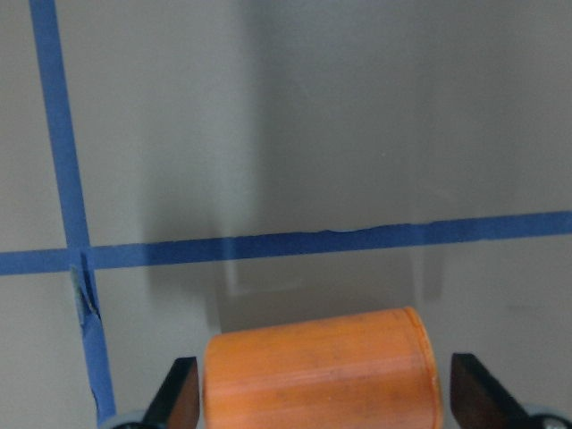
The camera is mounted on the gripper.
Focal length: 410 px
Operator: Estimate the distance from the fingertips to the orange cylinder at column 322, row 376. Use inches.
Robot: About 0.6 in from the orange cylinder at column 322, row 376.
